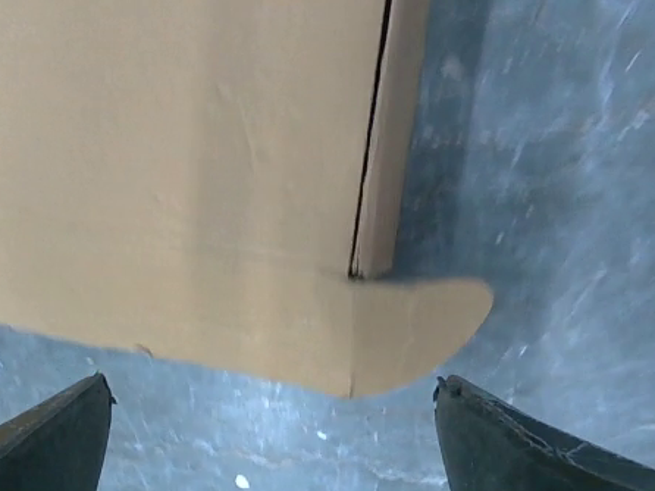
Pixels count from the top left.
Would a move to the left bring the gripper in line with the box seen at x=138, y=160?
yes

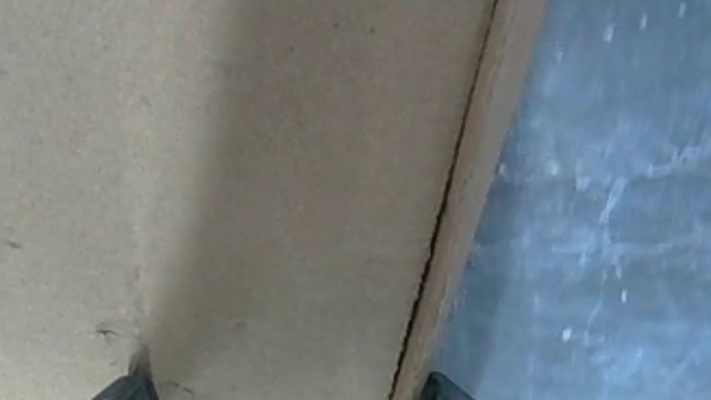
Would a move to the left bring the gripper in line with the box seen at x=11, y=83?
yes

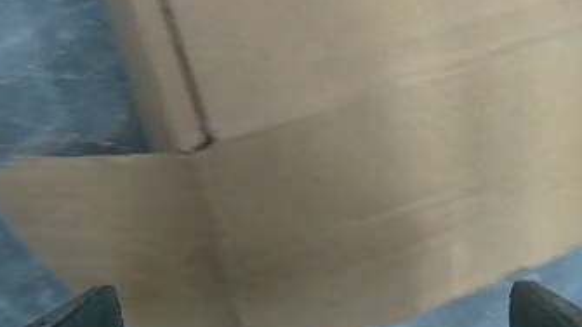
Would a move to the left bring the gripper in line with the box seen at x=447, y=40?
no

